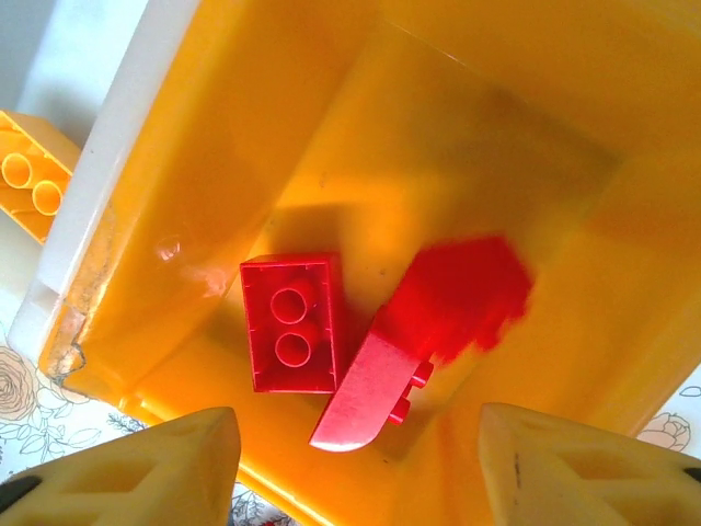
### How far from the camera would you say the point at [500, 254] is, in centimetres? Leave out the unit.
14.2

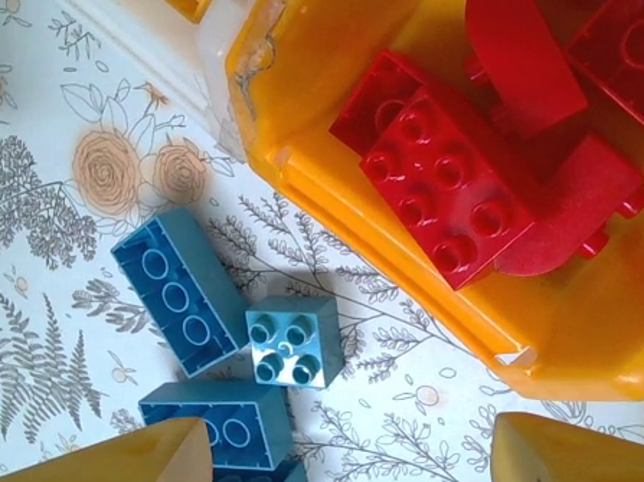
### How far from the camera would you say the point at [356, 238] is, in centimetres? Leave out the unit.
17.2

